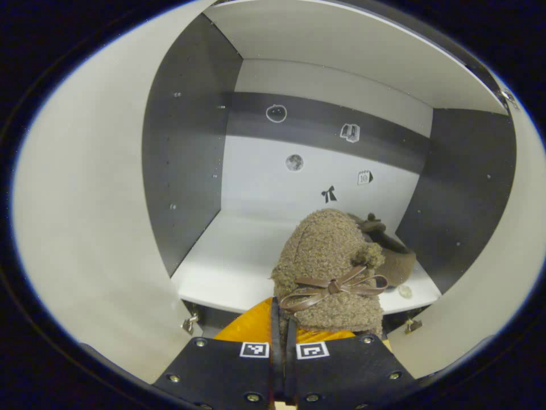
The segment joining the cabinet near 187,171 and the surface at 232,185 has a length of 6 inches.
Along the camera's viewing axis, the surface at 162,176 is 6 inches out.
Depth-wise, of the surface at 232,185 and the surface at 181,138, the nearer is the surface at 181,138.
